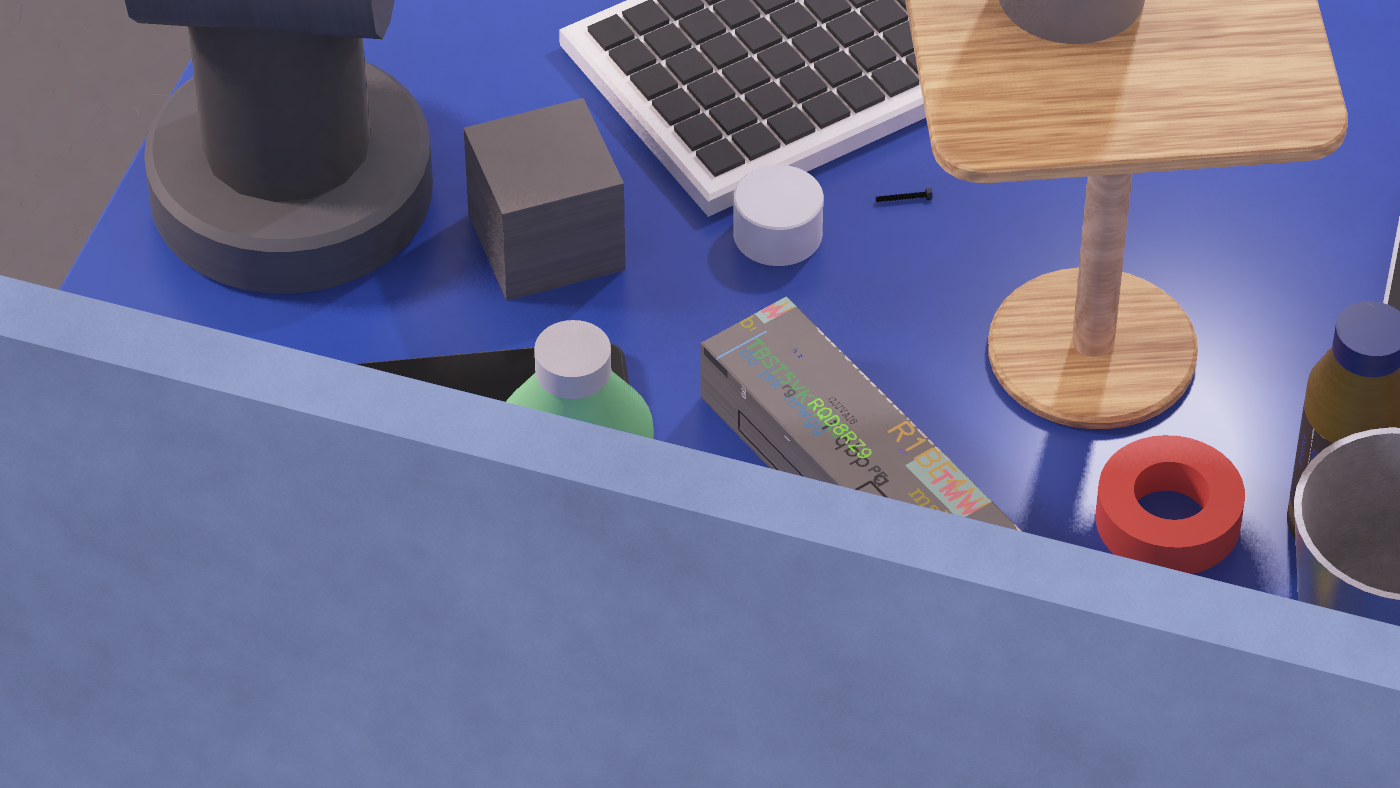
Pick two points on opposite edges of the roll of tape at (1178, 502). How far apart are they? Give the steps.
Physical size ≈ 6.2 cm
Edge pixels: (1099, 483), (1241, 518)
Size in the image = sqrt((1241 - 1099)^2 + (518 - 483)^2) = 146 px
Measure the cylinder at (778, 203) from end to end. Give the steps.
Physical size ≈ 4.6 cm
Edge pixels: (778, 165), (778, 265)
Size in the image = 265 - 165 = 100 px
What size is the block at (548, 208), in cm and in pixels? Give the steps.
Physical size ≈ 7.8 cm
Edge pixels: (523, 113), (568, 284)
Size in the image = sqrt((568 - 523)^2 + (284 - 113)^2) = 177 px
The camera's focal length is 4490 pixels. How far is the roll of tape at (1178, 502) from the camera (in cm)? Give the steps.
Depth = focal length * physical size / size in the image = 4490 * 6.2 / 146 = 190.7 cm
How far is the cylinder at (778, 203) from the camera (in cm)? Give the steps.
Depth = focal length * physical size / size in the image = 4490 * 4.6 / 100 = 206.5 cm
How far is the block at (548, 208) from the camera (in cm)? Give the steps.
Depth = focal length * physical size / size in the image = 4490 * 7.8 / 177 = 197.9 cm
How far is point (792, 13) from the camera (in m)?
2.09
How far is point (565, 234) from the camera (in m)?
1.97
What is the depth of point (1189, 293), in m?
2.00
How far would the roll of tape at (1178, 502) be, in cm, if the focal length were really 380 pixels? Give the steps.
Depth = focal length * physical size / size in the image = 380 * 6.2 / 146 = 16.1 cm
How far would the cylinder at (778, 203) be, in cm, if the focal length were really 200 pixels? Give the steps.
Depth = focal length * physical size / size in the image = 200 * 4.6 / 100 = 9.2 cm
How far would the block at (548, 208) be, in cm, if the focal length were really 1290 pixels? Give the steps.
Depth = focal length * physical size / size in the image = 1290 * 7.8 / 177 = 56.8 cm
